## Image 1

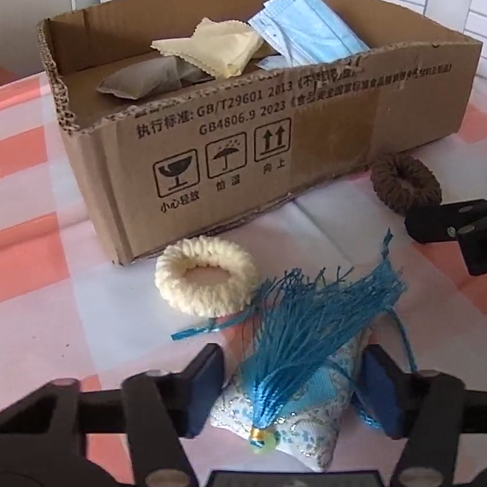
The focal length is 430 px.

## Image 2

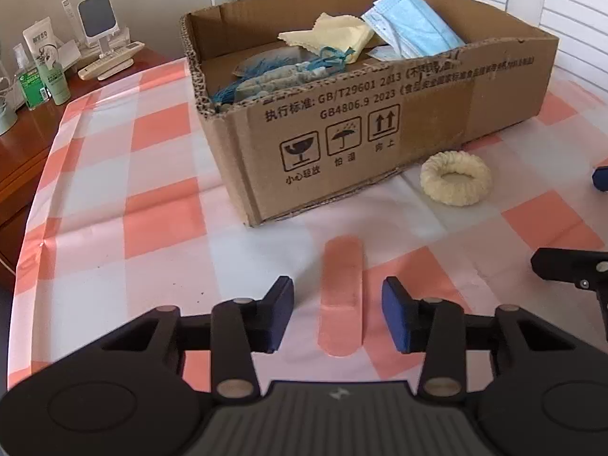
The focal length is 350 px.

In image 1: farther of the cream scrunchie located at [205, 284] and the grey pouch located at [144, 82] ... The grey pouch
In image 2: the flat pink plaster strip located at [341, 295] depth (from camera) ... 0.166 m
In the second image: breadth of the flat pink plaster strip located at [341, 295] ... 0.021 m
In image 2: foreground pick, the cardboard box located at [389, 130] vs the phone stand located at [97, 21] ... The cardboard box
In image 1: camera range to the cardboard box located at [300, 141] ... 0.210 m
